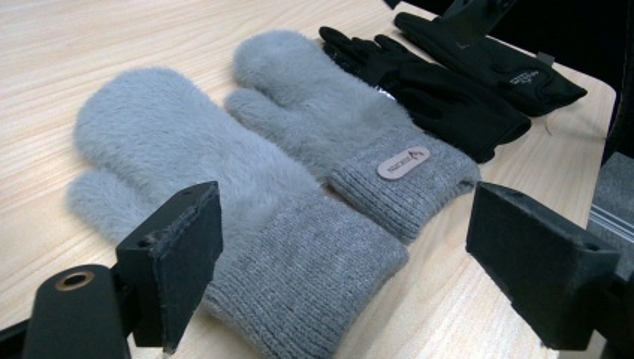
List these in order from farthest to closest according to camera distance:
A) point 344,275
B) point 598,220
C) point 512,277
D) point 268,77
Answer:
point 598,220
point 268,77
point 344,275
point 512,277

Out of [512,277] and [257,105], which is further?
[257,105]

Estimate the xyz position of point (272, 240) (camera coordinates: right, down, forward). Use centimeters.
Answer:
(-2.1, 2.8, 15.2)

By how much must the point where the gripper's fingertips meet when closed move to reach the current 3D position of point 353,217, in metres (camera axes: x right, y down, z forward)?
(0.009, 0.012, 0.052)

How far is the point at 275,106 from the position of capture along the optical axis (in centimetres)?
23.4

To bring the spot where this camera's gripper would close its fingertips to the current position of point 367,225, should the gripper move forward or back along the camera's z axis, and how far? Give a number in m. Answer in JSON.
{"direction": "forward", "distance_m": 0.051}

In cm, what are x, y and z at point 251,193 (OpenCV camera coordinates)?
(-3.5, 0.7, 17.2)

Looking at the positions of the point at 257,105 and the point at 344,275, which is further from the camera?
the point at 257,105

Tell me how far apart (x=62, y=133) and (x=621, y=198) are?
1.606 m

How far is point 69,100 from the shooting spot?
240 mm

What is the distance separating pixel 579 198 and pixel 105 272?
0.295 meters

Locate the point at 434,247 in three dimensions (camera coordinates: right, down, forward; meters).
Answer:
(0.071, 0.041, 0.195)

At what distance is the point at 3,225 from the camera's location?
17.0 cm

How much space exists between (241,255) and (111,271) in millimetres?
83

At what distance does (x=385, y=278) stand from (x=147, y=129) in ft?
0.516

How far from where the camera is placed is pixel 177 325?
73 mm

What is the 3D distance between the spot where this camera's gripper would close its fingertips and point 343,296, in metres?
0.046

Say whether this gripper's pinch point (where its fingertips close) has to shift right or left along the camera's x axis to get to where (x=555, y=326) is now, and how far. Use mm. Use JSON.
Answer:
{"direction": "right", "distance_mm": 40}

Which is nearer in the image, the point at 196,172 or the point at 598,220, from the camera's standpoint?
the point at 196,172

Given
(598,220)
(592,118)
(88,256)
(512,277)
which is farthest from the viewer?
(598,220)

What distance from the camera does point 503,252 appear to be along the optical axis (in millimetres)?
81

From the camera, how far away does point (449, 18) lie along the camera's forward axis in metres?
0.147

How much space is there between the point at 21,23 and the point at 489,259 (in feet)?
1.385

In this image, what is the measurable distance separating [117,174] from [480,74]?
33.6 centimetres

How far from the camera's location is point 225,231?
155 millimetres

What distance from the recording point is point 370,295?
5.54 inches

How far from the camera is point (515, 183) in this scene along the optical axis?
0.242 metres
